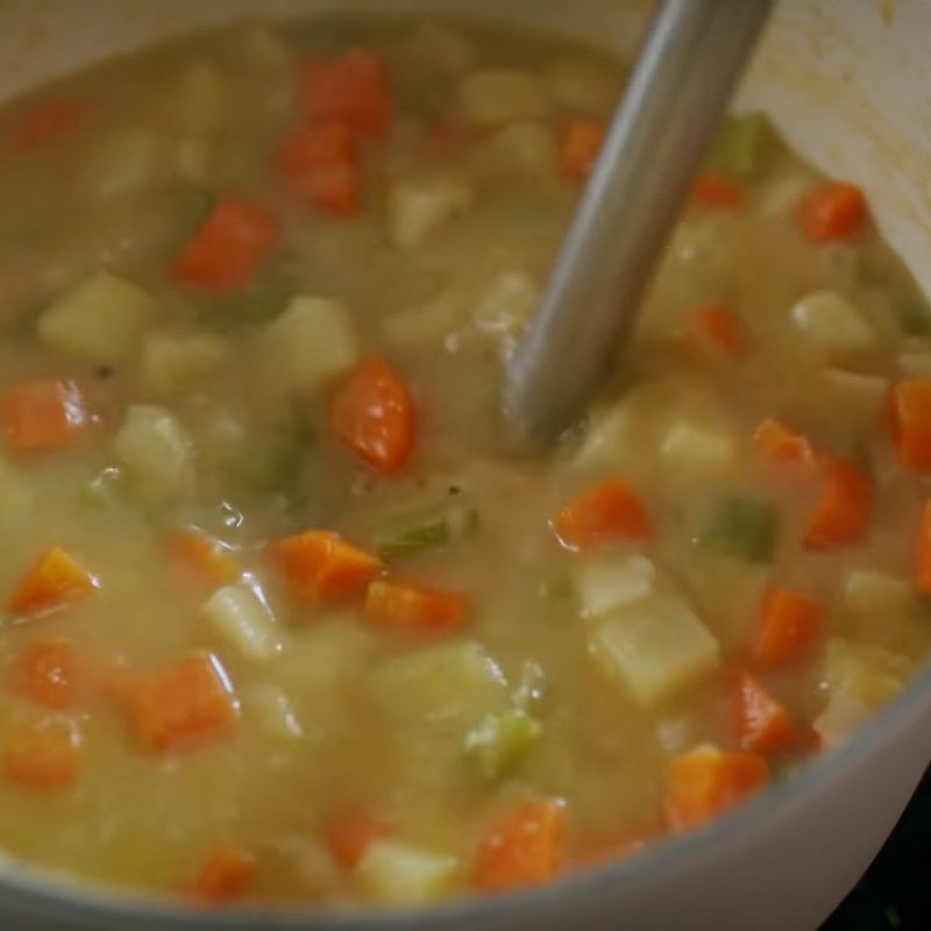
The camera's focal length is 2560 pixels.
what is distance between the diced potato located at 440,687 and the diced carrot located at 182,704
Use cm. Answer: ~3.7 centimetres
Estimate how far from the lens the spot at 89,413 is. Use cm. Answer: ~41.2 centimetres
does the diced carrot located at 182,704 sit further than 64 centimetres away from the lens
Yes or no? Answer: no
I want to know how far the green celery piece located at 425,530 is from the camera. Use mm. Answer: ~390 millimetres
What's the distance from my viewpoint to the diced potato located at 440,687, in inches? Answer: ~14.5 inches
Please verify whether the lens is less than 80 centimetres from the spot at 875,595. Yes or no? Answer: yes
